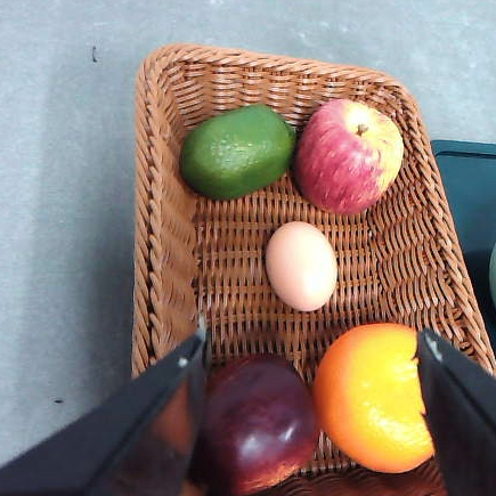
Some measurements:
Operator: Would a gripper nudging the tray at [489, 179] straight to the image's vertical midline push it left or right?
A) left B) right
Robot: A)
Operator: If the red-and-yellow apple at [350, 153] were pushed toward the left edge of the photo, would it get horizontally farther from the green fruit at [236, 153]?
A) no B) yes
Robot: A)
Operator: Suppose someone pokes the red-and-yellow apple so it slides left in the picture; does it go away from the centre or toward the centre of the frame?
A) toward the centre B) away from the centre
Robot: A)
